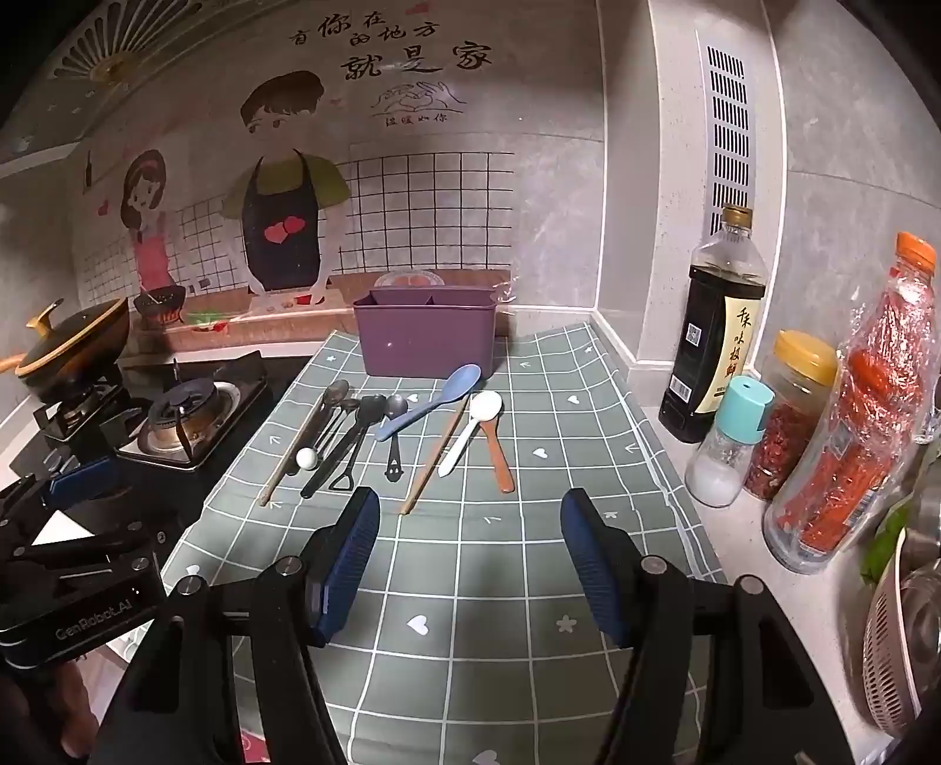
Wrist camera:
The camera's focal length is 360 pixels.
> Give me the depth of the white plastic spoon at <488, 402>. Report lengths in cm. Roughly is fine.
about 41cm
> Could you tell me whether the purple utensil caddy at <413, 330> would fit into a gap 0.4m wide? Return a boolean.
true
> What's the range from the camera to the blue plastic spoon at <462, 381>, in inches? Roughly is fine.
about 17in
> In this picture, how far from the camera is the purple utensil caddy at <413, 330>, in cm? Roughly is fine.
about 45cm
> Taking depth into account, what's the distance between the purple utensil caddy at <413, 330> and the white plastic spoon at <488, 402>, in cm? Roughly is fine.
about 14cm
